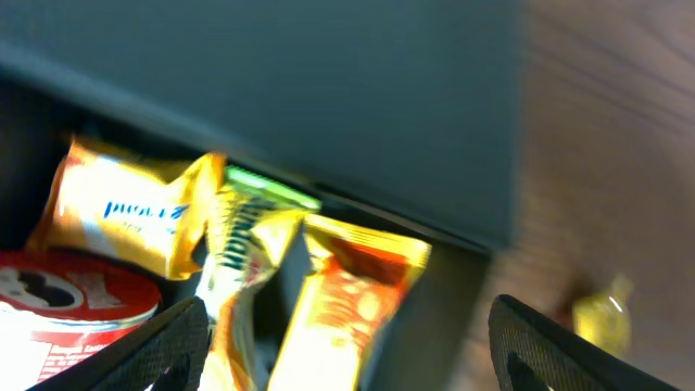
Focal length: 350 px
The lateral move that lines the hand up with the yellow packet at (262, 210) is 3.8 centimetres left.
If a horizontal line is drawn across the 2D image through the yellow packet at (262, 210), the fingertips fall below it.
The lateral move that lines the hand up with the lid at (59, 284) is 11.2 centimetres left.
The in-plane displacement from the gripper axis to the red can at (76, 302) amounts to 10.1 centimetres left and 2.1 centimetres down.
